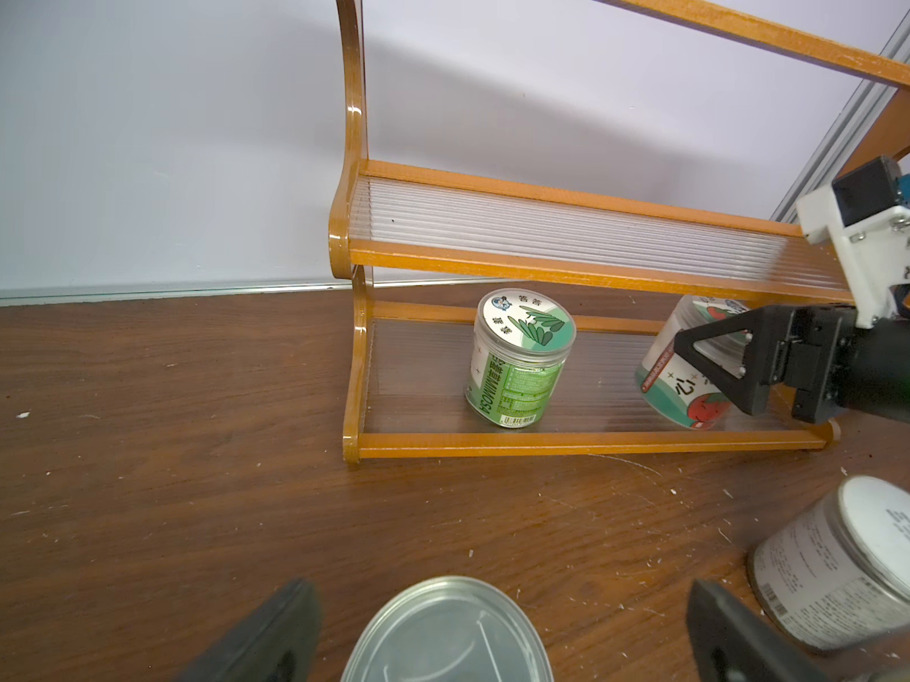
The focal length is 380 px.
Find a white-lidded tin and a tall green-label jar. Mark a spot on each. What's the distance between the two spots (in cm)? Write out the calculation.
White-lidded tin: pixel (870, 566), depth ≈ 23.1 cm
Tall green-label jar: pixel (525, 330), depth ≈ 30.5 cm
Difference across the image ≈ 24.6 cm
Depth difference = 30.5 − 23.1 = 7.4 cm
Total distance = √(difference across the image² + depth difference²) = √(24.6² + 7.4²) = 25.7 cm
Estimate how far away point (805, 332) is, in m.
0.24
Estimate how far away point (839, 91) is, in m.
0.56
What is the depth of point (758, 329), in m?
0.24
